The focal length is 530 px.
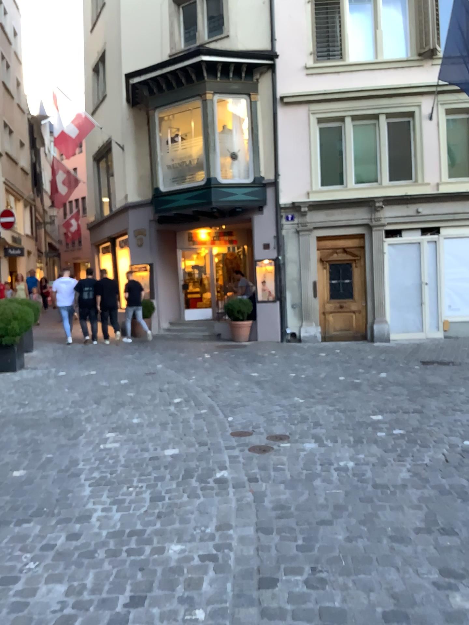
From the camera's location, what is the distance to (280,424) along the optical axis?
15.3 ft

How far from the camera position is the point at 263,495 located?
3117 mm

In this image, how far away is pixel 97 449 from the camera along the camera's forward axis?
4.12 meters

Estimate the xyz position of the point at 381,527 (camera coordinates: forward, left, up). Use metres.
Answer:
(2.64, -0.74, -1.12)

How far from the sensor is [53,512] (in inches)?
117

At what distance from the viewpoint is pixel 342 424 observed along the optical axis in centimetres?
459

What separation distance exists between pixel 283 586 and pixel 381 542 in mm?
588

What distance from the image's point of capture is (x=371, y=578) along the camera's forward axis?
2.19 meters

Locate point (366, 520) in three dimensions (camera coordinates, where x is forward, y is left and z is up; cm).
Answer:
(273, -69, -111)

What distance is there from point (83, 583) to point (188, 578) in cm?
44

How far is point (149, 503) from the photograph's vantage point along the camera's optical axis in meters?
3.07

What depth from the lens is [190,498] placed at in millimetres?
3121

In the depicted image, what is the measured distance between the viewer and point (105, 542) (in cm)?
260

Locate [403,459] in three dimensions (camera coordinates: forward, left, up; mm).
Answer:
(3654, -1178, -1065)
